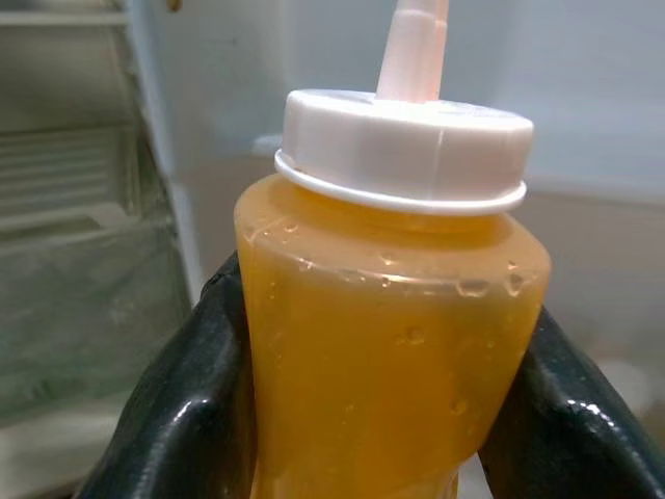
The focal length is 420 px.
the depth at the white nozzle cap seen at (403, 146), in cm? 5.4 cm
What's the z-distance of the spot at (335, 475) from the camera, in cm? 6.4 cm
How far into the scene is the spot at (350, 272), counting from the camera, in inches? 2.0 in
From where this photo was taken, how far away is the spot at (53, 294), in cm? 39.8 cm
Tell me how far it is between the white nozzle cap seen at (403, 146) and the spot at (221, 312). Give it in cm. 3.5 cm
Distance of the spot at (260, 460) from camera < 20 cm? Yes
